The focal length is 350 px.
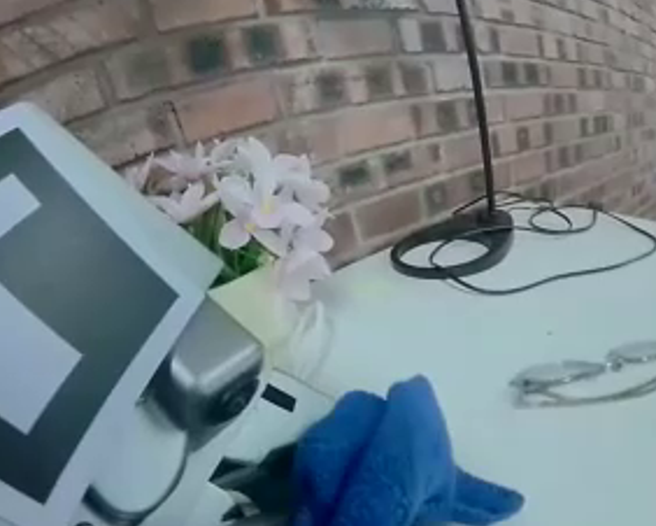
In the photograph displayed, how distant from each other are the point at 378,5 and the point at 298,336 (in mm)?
443

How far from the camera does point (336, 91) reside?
1.424 feet

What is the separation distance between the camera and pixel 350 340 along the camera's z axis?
0.309 meters

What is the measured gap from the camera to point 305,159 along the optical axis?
0.327 m

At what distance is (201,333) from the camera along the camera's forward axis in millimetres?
78

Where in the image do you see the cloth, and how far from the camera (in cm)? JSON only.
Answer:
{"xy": [359, 487], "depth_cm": 7.6}

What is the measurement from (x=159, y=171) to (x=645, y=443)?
0.422 metres

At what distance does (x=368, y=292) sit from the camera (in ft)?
1.286

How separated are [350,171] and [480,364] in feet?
1.024

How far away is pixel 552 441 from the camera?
160 mm

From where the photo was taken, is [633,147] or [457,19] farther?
[633,147]

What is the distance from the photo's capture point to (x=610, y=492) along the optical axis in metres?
0.119

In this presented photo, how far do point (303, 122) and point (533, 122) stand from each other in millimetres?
504

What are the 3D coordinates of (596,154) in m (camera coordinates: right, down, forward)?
(0.714, -0.323, 0.806)

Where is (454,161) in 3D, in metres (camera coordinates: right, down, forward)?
(0.203, -0.170, 0.554)

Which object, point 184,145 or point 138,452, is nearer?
point 138,452

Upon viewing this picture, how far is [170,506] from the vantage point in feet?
0.235

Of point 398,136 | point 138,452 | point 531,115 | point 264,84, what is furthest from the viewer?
point 531,115
